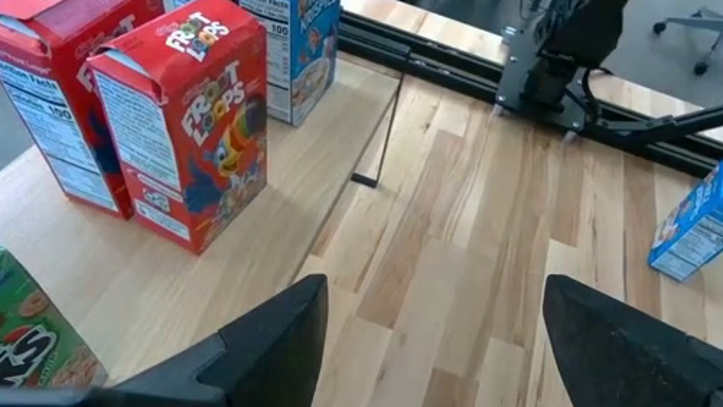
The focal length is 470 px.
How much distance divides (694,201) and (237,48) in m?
0.489

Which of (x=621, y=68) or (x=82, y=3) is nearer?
(x=82, y=3)

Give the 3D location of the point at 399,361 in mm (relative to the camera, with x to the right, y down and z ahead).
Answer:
(34, 141, 411)

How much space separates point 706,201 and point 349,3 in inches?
22.81

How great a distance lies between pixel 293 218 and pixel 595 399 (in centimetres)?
25.0

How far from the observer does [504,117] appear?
0.645 m

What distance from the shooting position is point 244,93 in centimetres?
24.9

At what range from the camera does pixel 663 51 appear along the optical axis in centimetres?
253.3

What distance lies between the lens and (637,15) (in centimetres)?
274.0

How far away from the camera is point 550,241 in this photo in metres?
0.515

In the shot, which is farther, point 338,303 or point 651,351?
point 338,303

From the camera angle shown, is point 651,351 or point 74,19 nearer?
point 651,351

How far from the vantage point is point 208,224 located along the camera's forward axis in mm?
277

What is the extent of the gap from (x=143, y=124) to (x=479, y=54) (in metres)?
0.609

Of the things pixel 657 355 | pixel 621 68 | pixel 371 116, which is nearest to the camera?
pixel 657 355

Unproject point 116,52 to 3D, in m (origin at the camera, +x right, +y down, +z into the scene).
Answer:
(-0.099, -0.061, 0.199)

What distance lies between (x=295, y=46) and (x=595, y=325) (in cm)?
27.8

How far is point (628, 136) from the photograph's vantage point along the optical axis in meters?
0.619

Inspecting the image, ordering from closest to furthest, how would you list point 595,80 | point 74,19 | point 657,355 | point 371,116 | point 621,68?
point 657,355 < point 74,19 < point 371,116 < point 595,80 < point 621,68

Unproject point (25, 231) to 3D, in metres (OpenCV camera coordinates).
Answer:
(-0.193, 0.017, 0.284)

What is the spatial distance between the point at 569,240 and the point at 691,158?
0.268 metres

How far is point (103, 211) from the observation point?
297mm

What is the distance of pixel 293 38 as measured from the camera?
1.005ft
